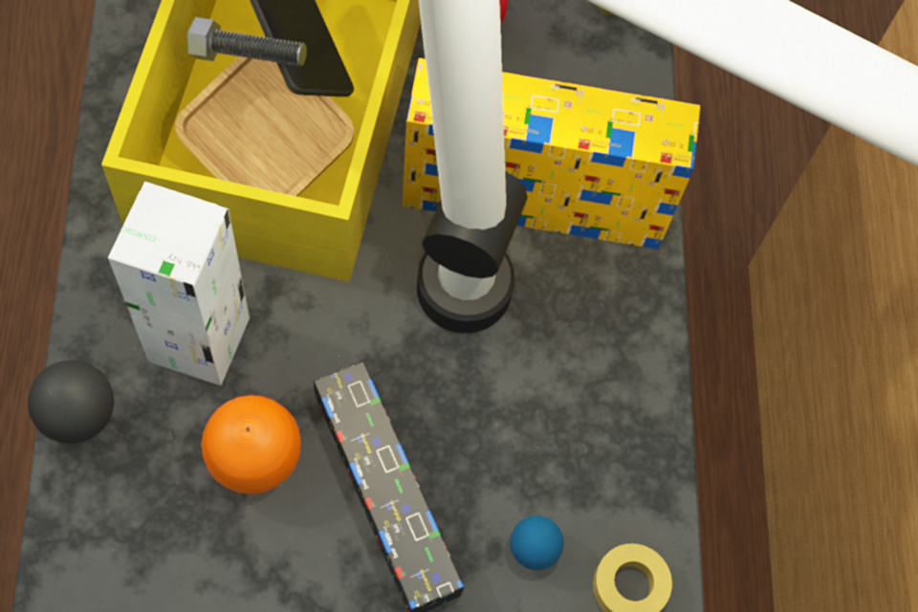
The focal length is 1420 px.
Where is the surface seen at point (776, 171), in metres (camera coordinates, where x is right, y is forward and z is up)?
(0.463, 2.064, 0.196)

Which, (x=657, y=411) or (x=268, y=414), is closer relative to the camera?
(x=268, y=414)

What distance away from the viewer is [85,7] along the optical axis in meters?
2.103

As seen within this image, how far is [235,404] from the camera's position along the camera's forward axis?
1.109 meters

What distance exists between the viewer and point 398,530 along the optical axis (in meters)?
1.105

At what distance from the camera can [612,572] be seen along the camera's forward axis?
3.669 feet

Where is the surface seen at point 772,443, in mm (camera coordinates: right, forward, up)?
(408, 1846, -179)

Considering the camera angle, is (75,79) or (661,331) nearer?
(661,331)

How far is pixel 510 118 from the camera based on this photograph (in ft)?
3.697

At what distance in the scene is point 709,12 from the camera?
29.66 inches

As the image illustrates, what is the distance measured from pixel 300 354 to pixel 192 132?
218mm

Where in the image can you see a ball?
(536, 542)

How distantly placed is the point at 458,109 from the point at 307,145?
0.344 metres

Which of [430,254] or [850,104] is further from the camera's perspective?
[430,254]

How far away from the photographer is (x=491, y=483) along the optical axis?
45.70 inches

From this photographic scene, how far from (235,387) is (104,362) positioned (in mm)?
111

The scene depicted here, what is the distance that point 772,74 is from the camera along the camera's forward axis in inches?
30.15

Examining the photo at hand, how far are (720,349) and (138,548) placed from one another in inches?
40.80
